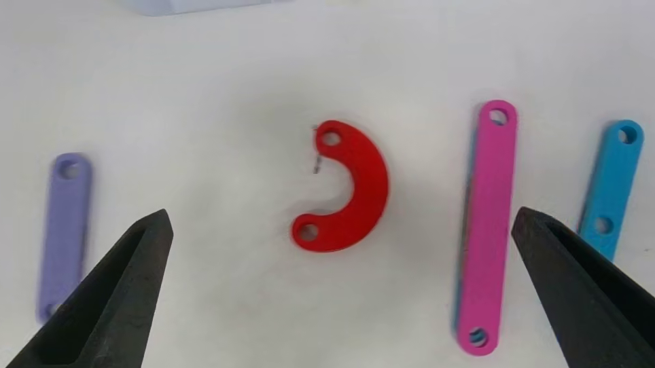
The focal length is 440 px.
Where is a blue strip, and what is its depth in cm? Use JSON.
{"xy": [599, 229], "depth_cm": 22.7}
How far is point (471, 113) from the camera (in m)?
0.237
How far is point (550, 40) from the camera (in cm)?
24.4
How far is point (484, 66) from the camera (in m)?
0.241
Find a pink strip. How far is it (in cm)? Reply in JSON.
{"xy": [488, 223], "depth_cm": 21.7}
